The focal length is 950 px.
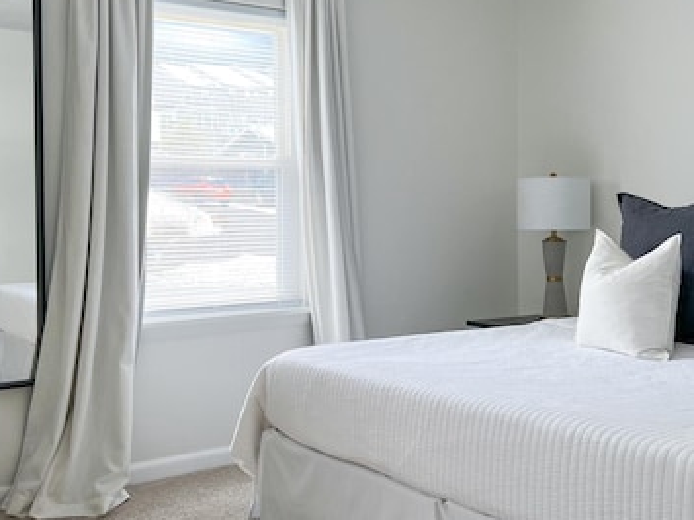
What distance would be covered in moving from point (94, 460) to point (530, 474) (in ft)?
6.73

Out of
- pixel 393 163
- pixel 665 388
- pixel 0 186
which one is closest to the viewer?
pixel 665 388

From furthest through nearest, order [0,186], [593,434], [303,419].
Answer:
[0,186] → [303,419] → [593,434]

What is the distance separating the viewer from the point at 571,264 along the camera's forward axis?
477cm

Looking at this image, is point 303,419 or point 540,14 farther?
point 540,14

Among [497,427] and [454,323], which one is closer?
[497,427]

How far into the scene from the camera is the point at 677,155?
418cm

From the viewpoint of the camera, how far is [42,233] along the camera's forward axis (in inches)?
144

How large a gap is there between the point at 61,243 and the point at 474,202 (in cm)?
216

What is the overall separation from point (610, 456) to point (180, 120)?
2.58 metres

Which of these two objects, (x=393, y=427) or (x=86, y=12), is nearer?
(x=393, y=427)

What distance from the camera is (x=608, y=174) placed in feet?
14.8

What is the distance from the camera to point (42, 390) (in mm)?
3669

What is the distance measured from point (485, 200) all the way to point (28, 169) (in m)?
2.34

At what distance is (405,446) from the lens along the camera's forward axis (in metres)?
2.61

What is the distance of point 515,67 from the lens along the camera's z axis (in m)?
5.00

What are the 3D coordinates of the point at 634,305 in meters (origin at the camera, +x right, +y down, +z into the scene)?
(0.95, 0.15, 3.13)

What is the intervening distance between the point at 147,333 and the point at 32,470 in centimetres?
68

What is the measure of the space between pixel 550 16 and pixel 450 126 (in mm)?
765

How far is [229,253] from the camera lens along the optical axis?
423 centimetres

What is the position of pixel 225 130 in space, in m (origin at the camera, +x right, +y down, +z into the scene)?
(-0.53, -0.57, 4.18)

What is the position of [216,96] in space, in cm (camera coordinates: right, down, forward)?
(-57, -71, 415)

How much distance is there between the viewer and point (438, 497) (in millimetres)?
2540
